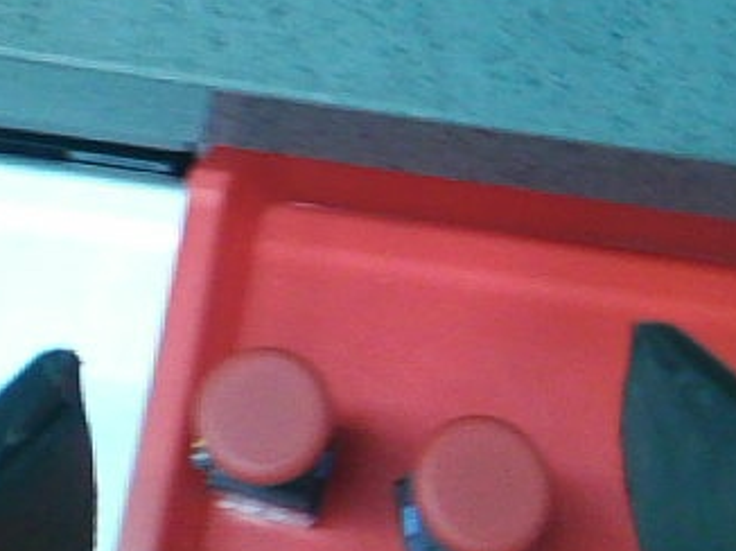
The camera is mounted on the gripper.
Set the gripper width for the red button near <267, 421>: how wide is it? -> 1.4 inches.
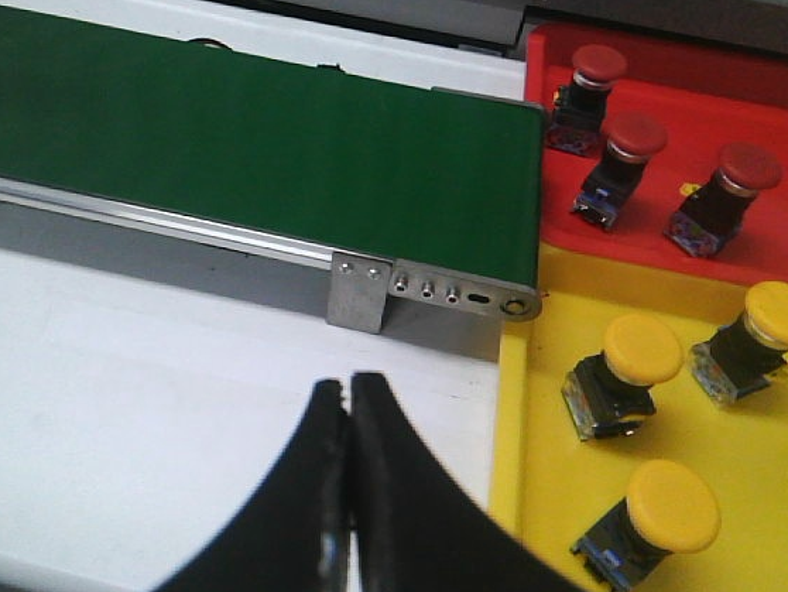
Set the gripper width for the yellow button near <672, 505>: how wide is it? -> 1.4 inches.
